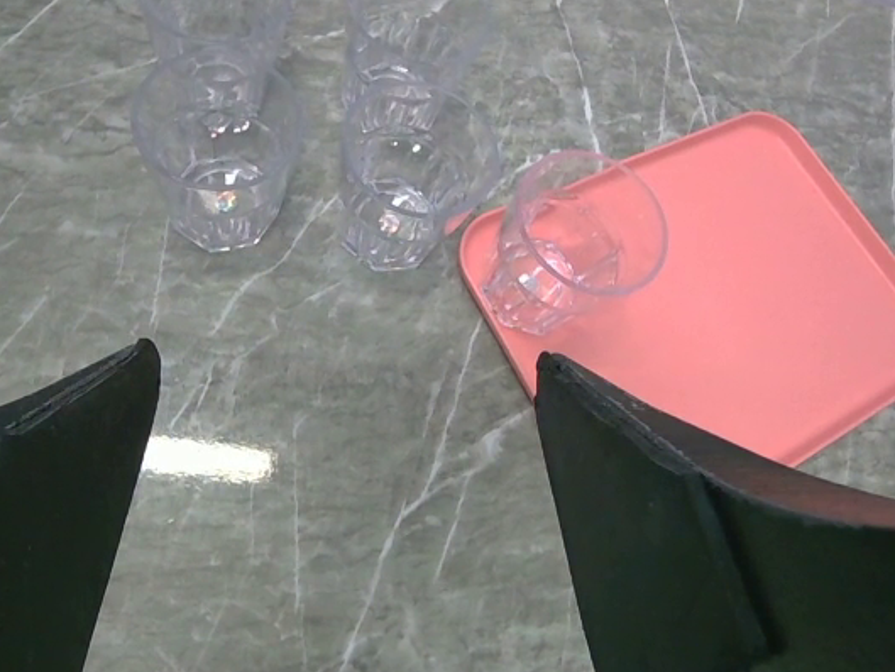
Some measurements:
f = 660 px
Side of the tray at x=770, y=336 with respect to the end effector: left or right? Tell me briefly. Answer: My answer: right.
What's the z-distance of the tray from the camera? Tell me briefly. Answer: 437 mm or so.
